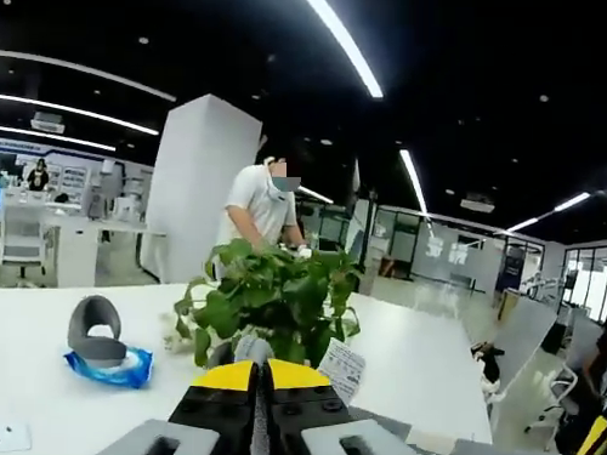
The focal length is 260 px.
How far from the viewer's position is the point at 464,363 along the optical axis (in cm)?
66.9

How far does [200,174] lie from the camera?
114.69 inches

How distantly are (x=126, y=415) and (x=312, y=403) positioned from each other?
15.33 inches

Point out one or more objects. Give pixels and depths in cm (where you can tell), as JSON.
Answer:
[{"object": "blue packet", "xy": [113, 374], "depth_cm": 29.5}, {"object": "grey tape roll", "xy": [95, 328]}, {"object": "white shirt", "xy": [262, 206], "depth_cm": 137.9}]

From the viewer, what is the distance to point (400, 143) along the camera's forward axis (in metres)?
3.677

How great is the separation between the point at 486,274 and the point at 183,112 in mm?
7046

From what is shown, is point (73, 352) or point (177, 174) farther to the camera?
point (177, 174)

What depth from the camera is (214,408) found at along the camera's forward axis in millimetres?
63

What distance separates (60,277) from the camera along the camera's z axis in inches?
59.19

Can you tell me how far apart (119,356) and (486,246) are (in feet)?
22.465

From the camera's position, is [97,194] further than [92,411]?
Yes

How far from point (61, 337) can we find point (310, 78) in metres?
3.135

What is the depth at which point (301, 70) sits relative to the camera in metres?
2.556

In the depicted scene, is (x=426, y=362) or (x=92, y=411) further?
(x=426, y=362)

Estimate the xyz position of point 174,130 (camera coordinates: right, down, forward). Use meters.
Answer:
(-1.818, -1.445, 3.205)

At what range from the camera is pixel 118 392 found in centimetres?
28.1

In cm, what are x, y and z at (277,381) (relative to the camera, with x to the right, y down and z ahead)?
(-0.8, 5.7, 8.3)

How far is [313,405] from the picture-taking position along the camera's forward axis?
68 mm
